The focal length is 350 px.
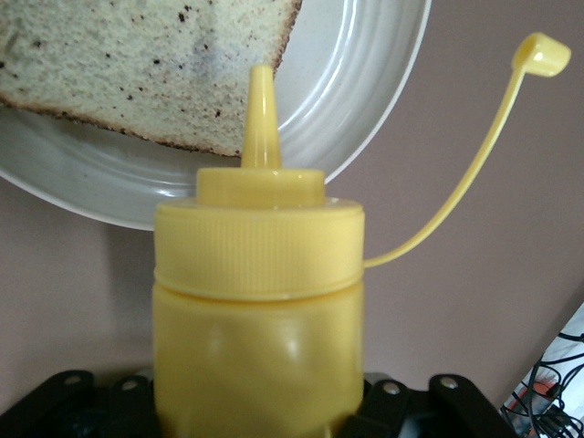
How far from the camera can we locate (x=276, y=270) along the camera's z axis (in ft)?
0.24

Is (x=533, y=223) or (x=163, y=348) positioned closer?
(x=163, y=348)

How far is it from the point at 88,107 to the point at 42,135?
0.082ft

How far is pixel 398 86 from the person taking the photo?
166mm

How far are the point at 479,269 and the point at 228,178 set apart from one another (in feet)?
1.00

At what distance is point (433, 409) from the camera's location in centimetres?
9.9

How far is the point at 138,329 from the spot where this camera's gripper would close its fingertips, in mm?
110

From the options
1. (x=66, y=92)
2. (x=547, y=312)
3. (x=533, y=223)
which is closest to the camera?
(x=66, y=92)

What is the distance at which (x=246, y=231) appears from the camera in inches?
2.86

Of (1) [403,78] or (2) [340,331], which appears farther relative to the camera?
(1) [403,78]

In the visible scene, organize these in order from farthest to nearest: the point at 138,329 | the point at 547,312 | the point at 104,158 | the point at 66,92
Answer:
the point at 547,312 > the point at 138,329 > the point at 104,158 > the point at 66,92

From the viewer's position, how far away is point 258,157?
0.10m

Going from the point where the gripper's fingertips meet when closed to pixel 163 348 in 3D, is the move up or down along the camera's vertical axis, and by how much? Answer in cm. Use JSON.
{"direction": "up", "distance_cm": 2.9}

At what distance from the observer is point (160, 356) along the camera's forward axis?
0.09 metres

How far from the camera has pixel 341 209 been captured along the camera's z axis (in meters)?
0.09

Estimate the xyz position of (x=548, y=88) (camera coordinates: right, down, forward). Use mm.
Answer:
(172, -89, 236)

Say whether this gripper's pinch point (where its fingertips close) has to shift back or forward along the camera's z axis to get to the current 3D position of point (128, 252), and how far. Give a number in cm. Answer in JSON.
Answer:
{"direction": "forward", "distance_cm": 3.3}

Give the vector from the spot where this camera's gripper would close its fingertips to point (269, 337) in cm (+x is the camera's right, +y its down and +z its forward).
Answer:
(0.5, -3.4, -8.7)

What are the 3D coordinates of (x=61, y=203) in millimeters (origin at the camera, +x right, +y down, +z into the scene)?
(-96, -7, 145)

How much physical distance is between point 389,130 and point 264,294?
166 mm

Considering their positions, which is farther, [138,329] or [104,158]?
[138,329]

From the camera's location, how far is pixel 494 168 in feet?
0.85

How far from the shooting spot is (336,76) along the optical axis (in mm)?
172

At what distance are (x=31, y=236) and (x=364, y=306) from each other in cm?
23.2

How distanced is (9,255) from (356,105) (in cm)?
19.0

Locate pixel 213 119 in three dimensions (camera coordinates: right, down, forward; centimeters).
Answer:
(-3.6, -4.5, 15.8)

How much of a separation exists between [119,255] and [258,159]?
0.452 ft
